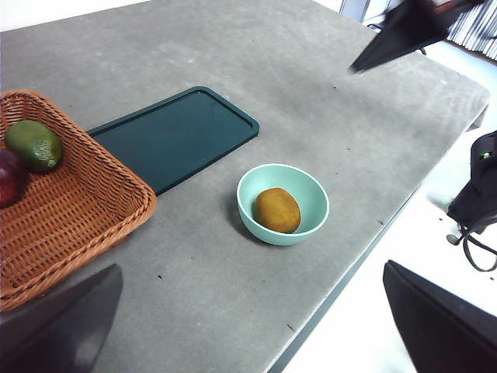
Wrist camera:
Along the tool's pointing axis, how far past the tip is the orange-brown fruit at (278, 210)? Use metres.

0.303

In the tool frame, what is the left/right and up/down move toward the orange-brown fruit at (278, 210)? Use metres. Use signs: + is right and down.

(+0.029, +0.114)

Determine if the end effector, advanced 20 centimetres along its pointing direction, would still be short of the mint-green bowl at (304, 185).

Yes

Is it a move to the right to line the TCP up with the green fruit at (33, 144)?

No

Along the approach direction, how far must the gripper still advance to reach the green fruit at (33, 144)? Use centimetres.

31.9

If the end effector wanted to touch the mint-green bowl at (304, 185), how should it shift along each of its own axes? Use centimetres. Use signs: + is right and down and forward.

(+6.9, +9.9, +35.6)

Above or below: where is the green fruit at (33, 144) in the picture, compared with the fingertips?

Above

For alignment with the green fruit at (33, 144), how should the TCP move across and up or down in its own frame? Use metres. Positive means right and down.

(-0.271, +0.033)

